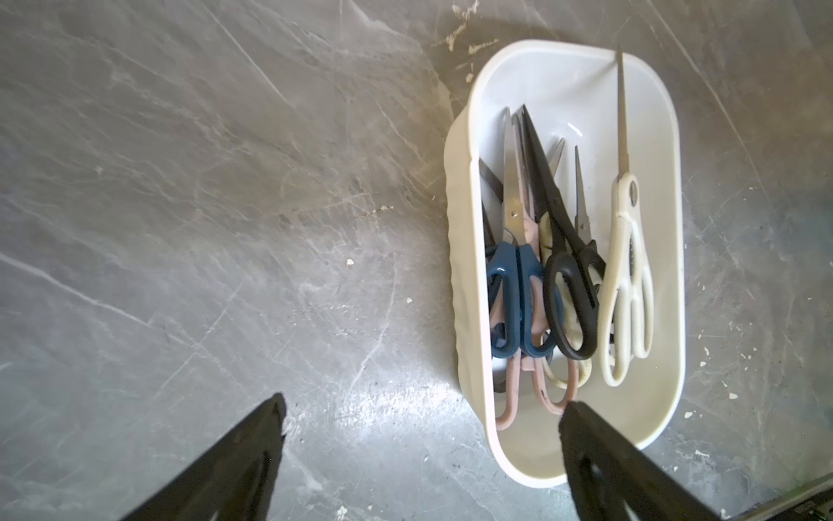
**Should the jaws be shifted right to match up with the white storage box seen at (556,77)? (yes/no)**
yes

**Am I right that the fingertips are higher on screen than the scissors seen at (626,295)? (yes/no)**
no

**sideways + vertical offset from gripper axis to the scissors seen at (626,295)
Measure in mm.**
136 right, 21 down

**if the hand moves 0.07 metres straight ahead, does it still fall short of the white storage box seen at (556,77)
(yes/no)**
yes

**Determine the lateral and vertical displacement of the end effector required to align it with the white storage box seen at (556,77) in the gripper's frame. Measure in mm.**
89 right, 98 up

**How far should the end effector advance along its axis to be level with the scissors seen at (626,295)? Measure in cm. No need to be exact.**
10

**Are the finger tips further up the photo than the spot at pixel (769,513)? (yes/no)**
yes

